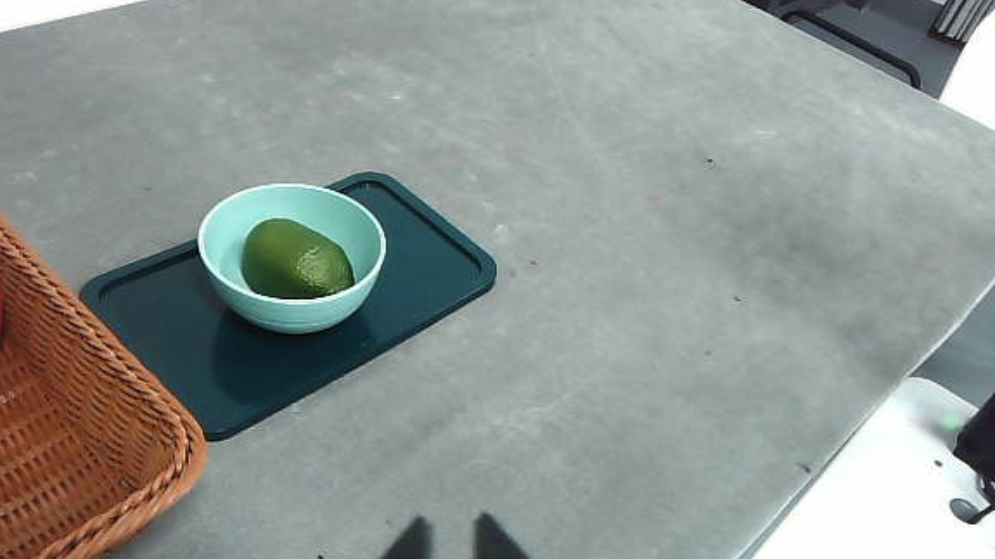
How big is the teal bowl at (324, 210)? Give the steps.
Real span ≈ 11.8 cm
Opposite edges: (201, 258), (383, 258)
Span in the image = 383 − 201 = 182 px
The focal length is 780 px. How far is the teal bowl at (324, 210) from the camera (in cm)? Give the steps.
Depth = focal length × real span ÷ span in the image = 780 × 11.8 ÷ 182 = 50.6 cm
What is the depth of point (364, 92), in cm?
76.5
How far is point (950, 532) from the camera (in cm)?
50.7
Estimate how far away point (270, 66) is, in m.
0.774
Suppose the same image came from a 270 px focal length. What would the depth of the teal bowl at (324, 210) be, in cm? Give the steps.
Depth = focal length × real span ÷ span in the image = 270 × 11.8 ÷ 182 = 17.5 cm
